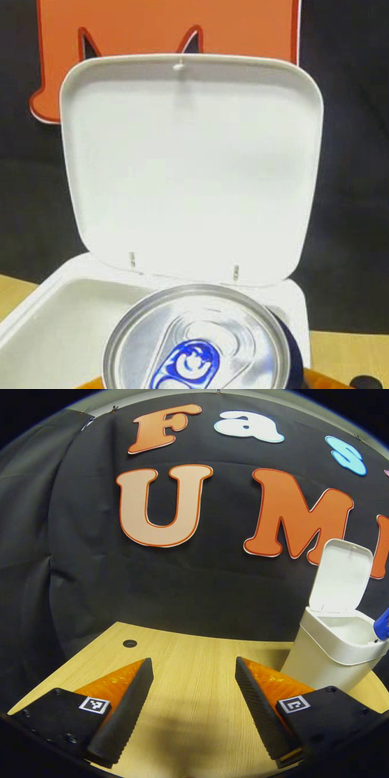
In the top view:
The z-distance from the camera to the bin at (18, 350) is 0.21 meters.
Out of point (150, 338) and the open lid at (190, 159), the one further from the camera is the open lid at (190, 159).
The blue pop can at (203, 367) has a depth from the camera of 0.11 meters.
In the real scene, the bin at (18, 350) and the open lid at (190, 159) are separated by 0.19 meters, point to point.
